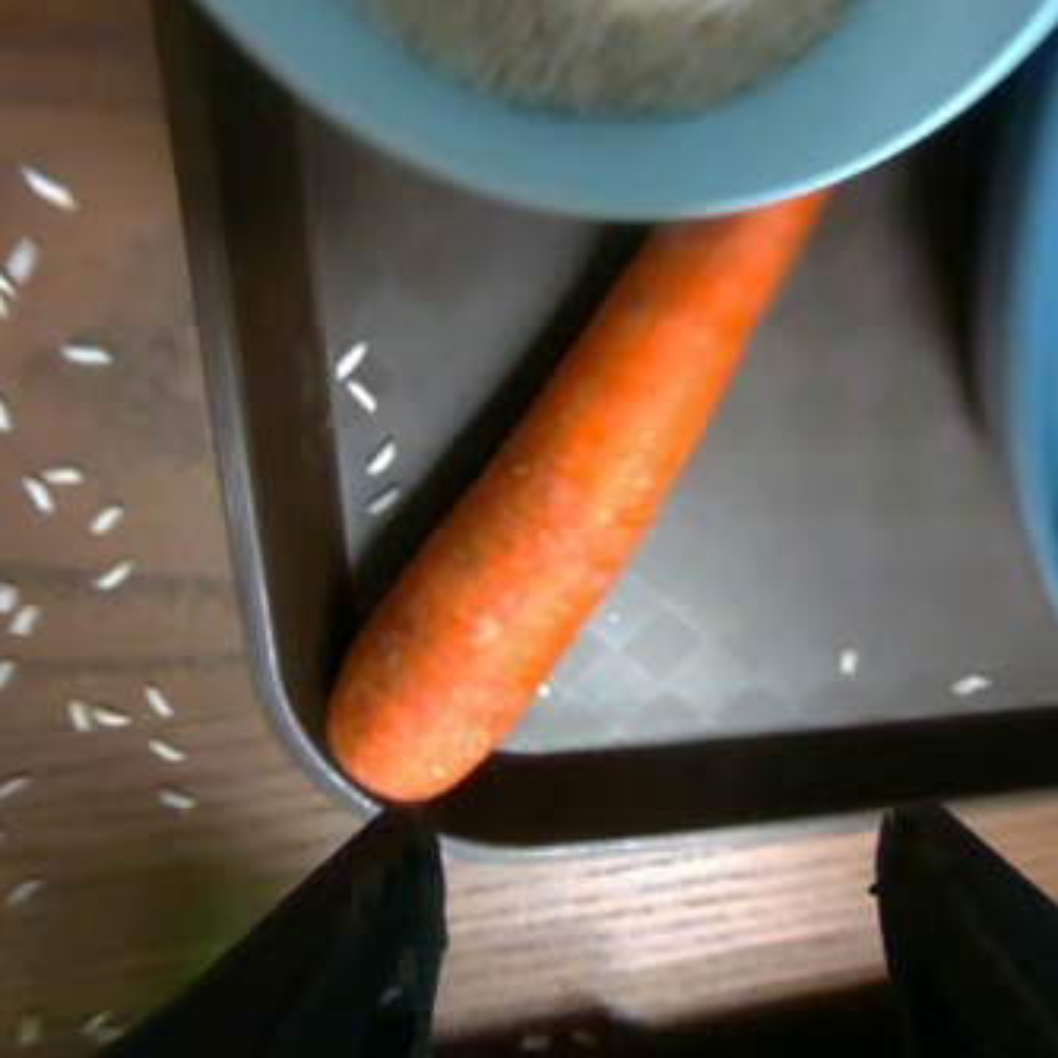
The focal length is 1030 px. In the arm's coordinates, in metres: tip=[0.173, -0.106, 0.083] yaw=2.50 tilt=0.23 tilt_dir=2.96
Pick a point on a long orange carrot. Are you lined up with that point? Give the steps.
Long orange carrot: pixel (460, 644)
Spot straight below the gripper: (566, 552)
Gap right in the picture ≈ -0.017 m
Gap up in the picture ≈ -0.014 m
Picture right, in the arm's axes = (cos(yaw), sin(yaw)) = (cos(2.50), sin(2.50)) = (-0.801, 0.598)
Picture up, in the arm's axes = (-sin(yaw), cos(yaw)) = (-0.598, -0.801)
Move = gap right * picture right + gap up * picture up = -0.017 * (-0.801, 0.598) + (-0.014) * (-0.598, -0.801) = (0.022, 0.001) m
Target = tip + move = (0.173, -0.106) + (0.022, 0.001) = (0.195, -0.105) m
Distance to move = sqrt(0.022^2 + 0.001^2) = 0.022 m
Lined up (within 0.02 m)? 0.022 >= 0.02, so no
